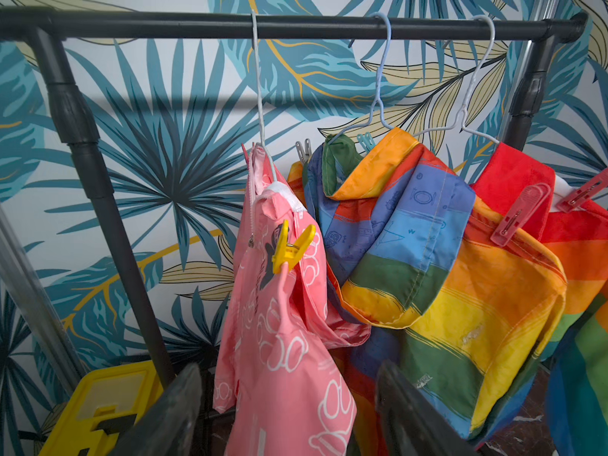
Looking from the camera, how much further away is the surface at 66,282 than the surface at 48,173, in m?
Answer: approximately 0.077 meters
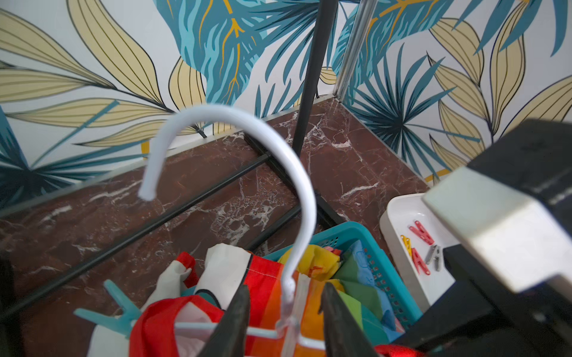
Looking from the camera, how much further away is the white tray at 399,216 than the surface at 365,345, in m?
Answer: approximately 0.441 meters
